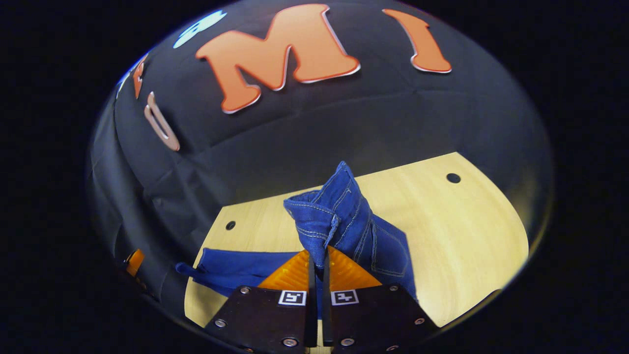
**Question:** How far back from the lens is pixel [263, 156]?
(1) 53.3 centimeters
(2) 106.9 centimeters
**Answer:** (1) 53.3 centimeters

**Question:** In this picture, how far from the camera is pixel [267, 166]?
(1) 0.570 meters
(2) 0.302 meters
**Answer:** (1) 0.570 meters

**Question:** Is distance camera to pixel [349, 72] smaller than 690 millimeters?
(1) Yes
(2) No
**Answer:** (1) Yes

